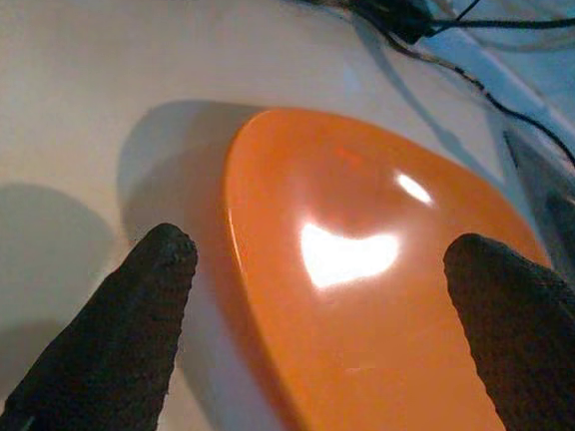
Seen from the camera, the spot at <180, 88> lies at a depth of 18.2cm.
In this image, the depth of the spot at <240, 63> is roughly 22.4cm.
Of the spot at <85, 116> and the spot at <299, 221>, the more remote from the camera is the spot at <299, 221>.
The estimated distance from the spot at <240, 63> to the spot at <85, 116> is 10.4cm.
The estimated distance from the spot at <133, 143> to the spot at <542, 162> is 49.4cm.
